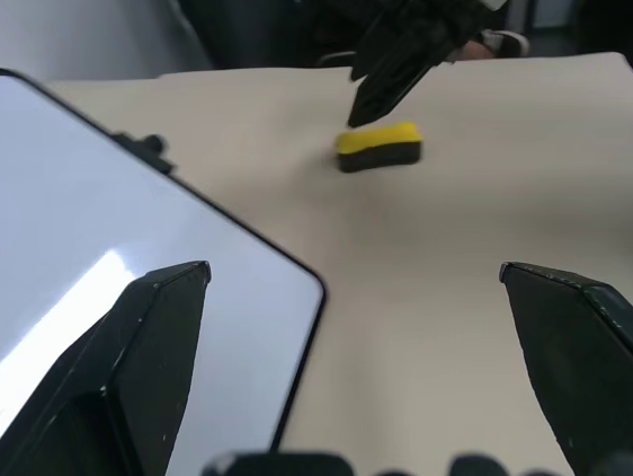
Taking depth into account, what's the distance between the point at 284,342 and the point at 627,426?
A) 30.9 cm B) 16.7 cm
B
Looking at this photo, is the point at 39,296 or the point at 318,412 farther from where the picture was taken?
A) the point at 39,296 B) the point at 318,412
B
Would you say the point at 284,342 lies more than 12 cm from where the camera is?
A) No B) Yes
B
Camera-to-point at 627,426 range?
A) 9.6 cm B) 6.3 cm
B
Range to the point at 313,179?
A) 19.9 cm B) 10.9 cm C) 5.9 cm D) 36.5 cm
D
